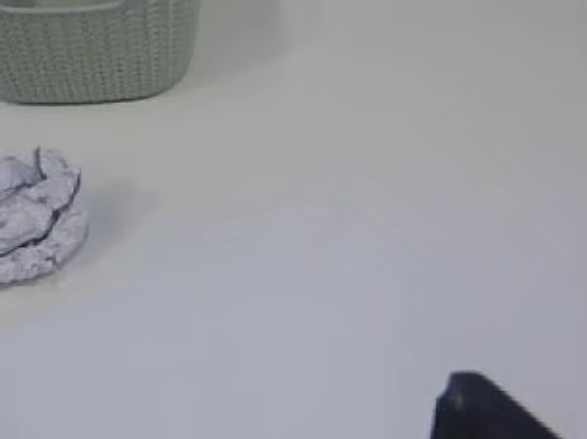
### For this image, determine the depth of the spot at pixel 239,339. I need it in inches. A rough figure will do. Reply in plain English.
Along the camera's viewing axis, the spot at pixel 239,339 is 17 inches out.

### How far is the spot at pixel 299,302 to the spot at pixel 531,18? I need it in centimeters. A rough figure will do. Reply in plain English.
The estimated distance from the spot at pixel 531,18 to the spot at pixel 299,302 is 27 centimeters.

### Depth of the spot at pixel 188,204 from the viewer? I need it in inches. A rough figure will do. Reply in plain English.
In this image, the depth of the spot at pixel 188,204 is roughly 20 inches.

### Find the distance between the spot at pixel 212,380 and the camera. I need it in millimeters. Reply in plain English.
The spot at pixel 212,380 has a depth from the camera of 426 millimeters.

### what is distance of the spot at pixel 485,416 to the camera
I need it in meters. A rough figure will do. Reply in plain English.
In this image, the depth of the spot at pixel 485,416 is roughly 0.11 meters.

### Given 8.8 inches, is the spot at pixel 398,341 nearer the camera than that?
no

